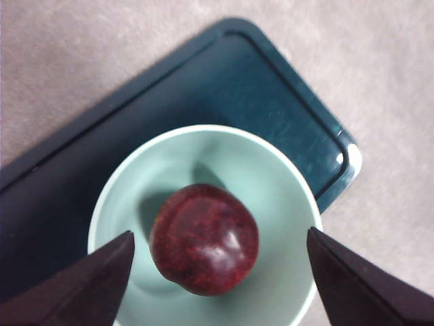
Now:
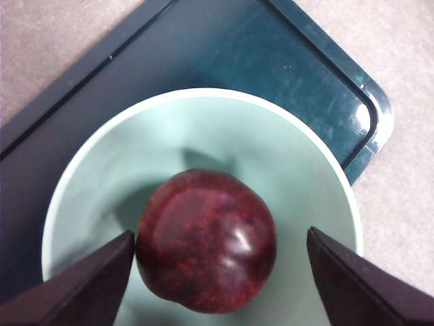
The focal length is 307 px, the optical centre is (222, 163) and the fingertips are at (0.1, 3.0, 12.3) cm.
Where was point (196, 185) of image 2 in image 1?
[204, 195]
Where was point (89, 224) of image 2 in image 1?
[118, 216]
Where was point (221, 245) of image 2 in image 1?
[219, 239]
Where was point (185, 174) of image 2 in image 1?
[195, 186]
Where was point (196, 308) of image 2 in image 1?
[192, 288]
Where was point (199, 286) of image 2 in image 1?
[199, 268]
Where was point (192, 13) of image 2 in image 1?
[211, 64]
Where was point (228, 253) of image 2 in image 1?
[224, 246]
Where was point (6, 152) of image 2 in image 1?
[53, 154]
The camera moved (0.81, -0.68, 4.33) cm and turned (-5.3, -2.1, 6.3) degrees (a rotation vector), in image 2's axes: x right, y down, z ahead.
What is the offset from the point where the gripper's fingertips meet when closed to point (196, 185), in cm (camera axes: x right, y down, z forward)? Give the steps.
Same point in image 1: (204, 195)
Lens distortion: small
Without the rotation = (204, 195) rotated by (5.3, 2.1, -6.3) degrees = (217, 168)
Parallax in x = 217 − 196 = 21 px
Pixels from centre = 217 − 222 = -5 px
Depth = (focal length × move right − pixels from centre × move ahead) ÷ parallax = (307 × 0.81 − (-5) × 4.33) ÷ 21 = (248.67 − (-21.65)) ÷ 21 = 270.32 ÷ 21 = 12.9 cm
Right of the camera = (x − centre x) × depth ÷ focal length = (196 − 222) × 12.9 ÷ 307 = -1.1 cm
Down from the camera = (y − centre y) × depth ÷ focal length = (185 − 163) × 12.9 ÷ 307 = 0.9 cm
Offset = (right, down, depth) − fingertips = (-1.1, 0.9, 12.9) − (0.1, 3.0, 12.3) = (-1.2, -2.1, 0.6) cm
Between the fingers? maybe
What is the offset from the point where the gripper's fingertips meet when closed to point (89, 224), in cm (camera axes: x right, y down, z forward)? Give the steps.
Same point in image 1: (118, 216)
Lens distortion: small
Without the rotation = (118, 216) rotated by (5.3, 2.1, -6.3) degrees = (136, 197)
Parallax in x = 136 − 89 = 47 px
Pixels from centre = 136 − 222 = -86 px
Depth = (focal length × move right − pixels from centre × move ahead) ÷ parallax = (307 × 0.81 − (-86) × 4.33) ÷ 47 = (248.67 − (-372.38)) ÷ 47 = 621.05 ÷ 47 = 13.2 cm
Right of the camera = (x − centre x) × depth ÷ focal length = (89 − 222) × 13.2 ÷ 307 = -5.7 cm
Down from the camera = (y − centre y) × depth ÷ focal length = (224 − 163) × 13.2 ÷ 307 = 2.6 cm
Offset = (right, down, depth) − fingertips = (-5.7, 2.6, 13.2) − (0.1, 3.0, 12.3) = (-5.8, -0.4, 0.9) cm
Between the fingers? no
